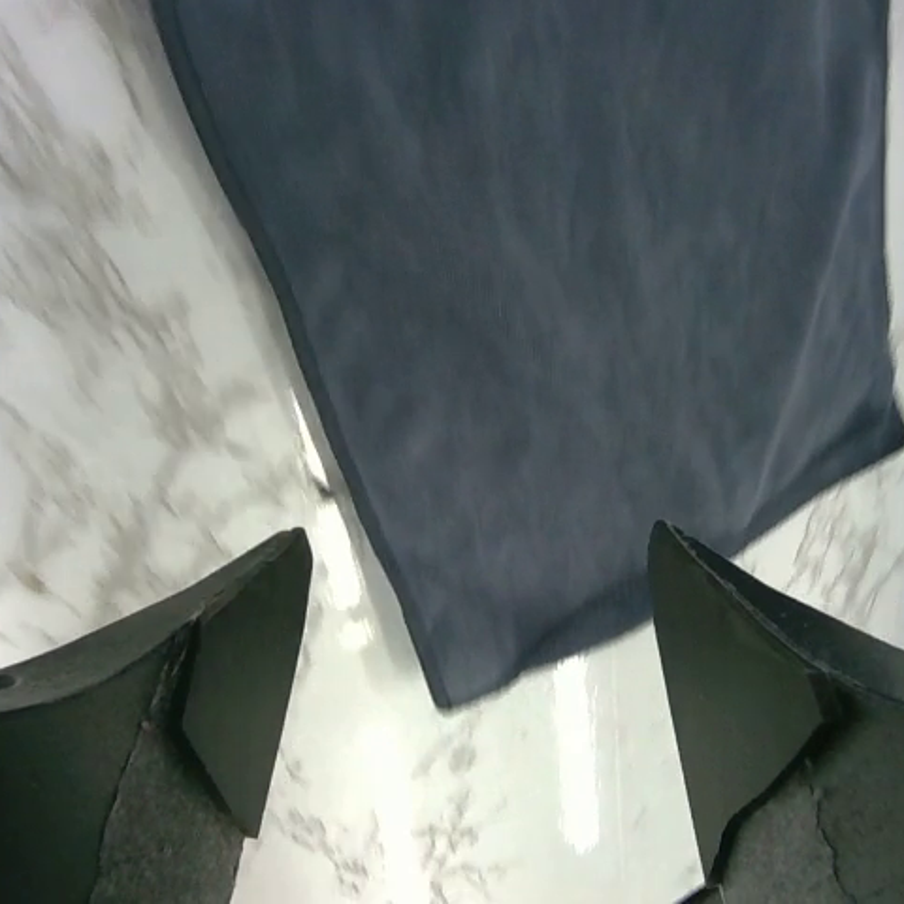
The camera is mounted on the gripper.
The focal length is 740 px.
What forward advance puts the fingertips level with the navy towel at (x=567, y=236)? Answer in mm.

146 mm

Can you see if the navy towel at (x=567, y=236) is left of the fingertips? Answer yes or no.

no

